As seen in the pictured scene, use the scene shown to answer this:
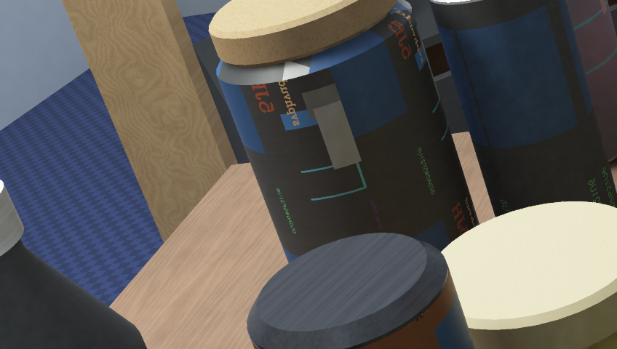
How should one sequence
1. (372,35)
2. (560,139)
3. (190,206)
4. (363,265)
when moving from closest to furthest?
(363,265) → (372,35) → (560,139) → (190,206)

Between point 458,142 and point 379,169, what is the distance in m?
0.224

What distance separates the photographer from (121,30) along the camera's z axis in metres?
2.551

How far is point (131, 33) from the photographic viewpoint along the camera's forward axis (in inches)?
100.19

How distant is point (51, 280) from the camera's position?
33.8 cm

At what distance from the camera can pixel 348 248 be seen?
34.1cm

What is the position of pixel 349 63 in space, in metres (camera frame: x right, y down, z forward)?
(0.015, -0.041, 0.487)

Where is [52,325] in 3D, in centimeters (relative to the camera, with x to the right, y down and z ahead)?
(-6.5, 3.8, 33.0)

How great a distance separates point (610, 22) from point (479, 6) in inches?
5.42

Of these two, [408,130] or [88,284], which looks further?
[88,284]

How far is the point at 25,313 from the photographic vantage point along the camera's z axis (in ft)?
1.075

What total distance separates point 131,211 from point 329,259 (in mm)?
2825

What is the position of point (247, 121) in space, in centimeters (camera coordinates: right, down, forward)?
(-2.4, -2.1, 51.1)

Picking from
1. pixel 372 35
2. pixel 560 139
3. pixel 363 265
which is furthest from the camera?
pixel 560 139

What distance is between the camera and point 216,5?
4.534 m

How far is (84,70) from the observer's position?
4.410m

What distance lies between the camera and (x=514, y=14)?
0.509 metres

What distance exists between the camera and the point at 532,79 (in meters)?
0.519

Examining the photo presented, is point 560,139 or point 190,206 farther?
point 190,206

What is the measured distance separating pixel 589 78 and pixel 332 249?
0.305 m

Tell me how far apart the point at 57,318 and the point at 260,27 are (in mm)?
188

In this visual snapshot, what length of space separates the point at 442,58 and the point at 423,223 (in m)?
1.113
